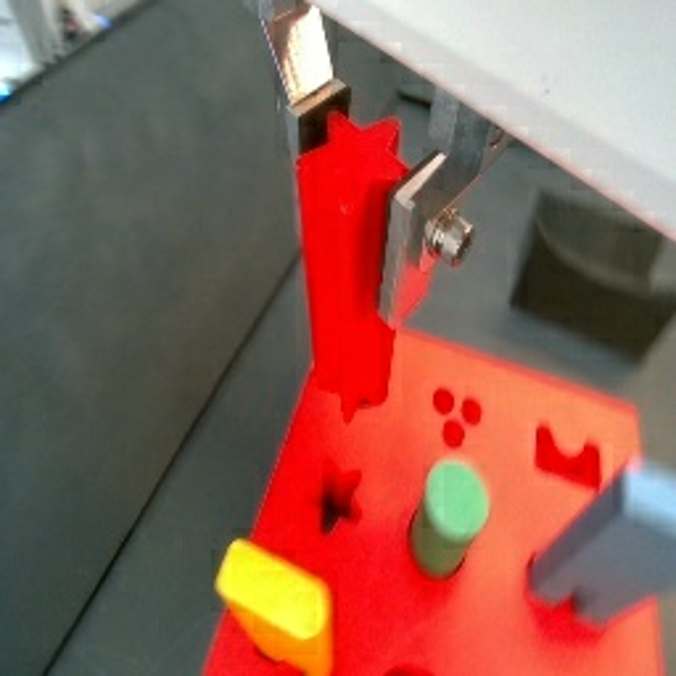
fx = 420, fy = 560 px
What is the depth value of pixel (93, 114)?
=> 12.3 inches
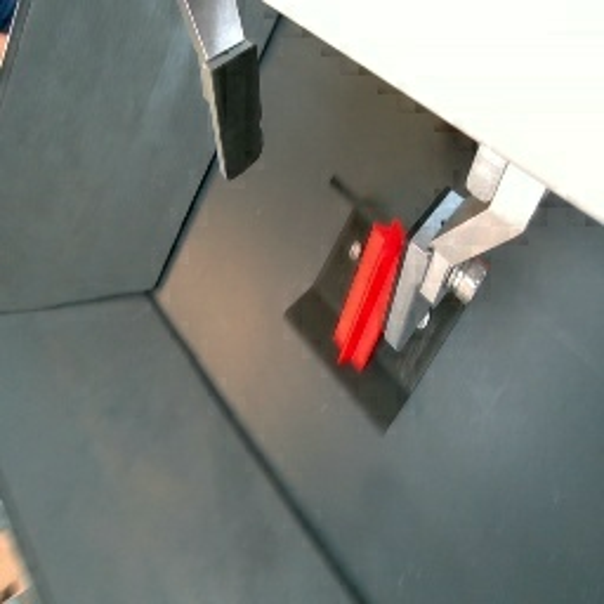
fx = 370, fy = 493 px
What is the depth value of pixel (541, 402)?
=> 11.2 inches
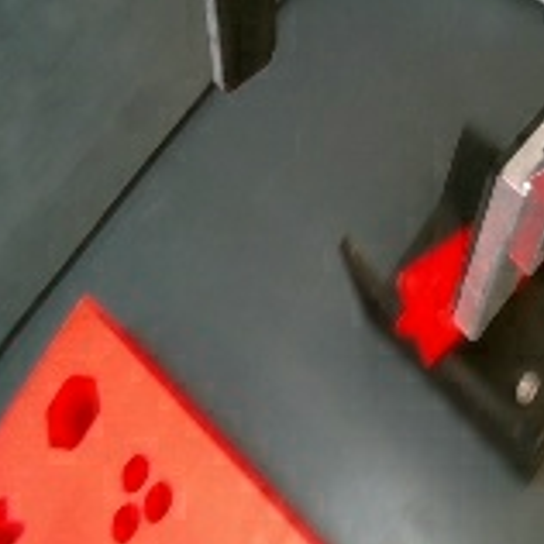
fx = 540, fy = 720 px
What is the depth value of pixel (487, 408)?
=> 9.6 inches
